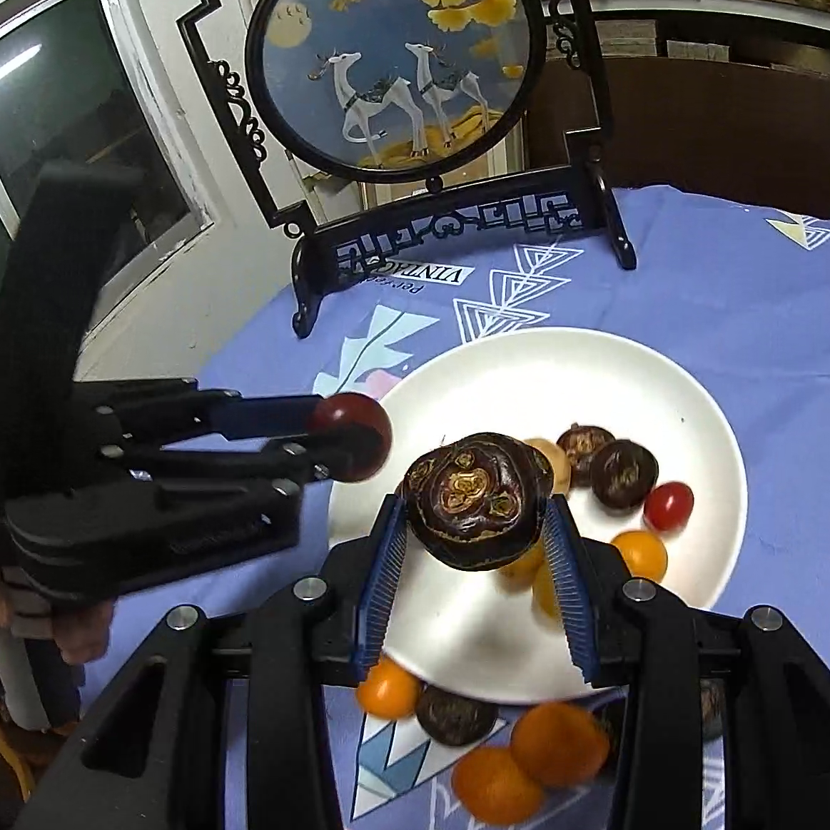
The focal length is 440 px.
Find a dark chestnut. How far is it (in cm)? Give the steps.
Location: (622, 471)
Edges: (601, 503), (641, 445)
Apparent size = sqrt((641 - 601)**2 + (503 - 445)**2) = 70 px
Real size ~ 3.9 cm
Depth = focal length * real size / apparent size = 440 * 3.9 / 70 = 24.5 cm
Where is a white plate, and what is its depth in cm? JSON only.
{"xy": [467, 635], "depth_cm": 21.7}
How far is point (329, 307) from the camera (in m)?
0.510
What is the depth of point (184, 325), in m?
1.096
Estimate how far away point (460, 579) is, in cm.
24.2
